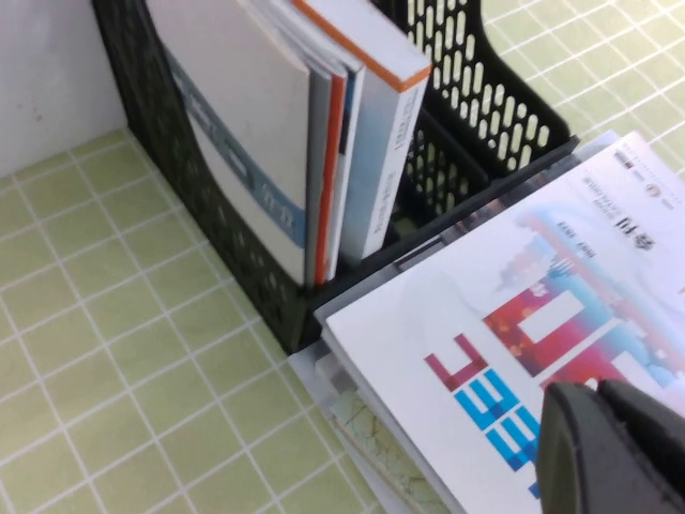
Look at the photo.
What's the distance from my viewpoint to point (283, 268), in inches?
17 inches
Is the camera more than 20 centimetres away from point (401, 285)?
yes
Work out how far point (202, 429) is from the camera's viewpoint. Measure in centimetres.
47 centimetres
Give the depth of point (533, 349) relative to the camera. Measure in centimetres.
41 centimetres
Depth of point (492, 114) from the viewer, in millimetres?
563 millimetres
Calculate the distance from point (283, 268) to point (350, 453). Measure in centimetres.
14 centimetres
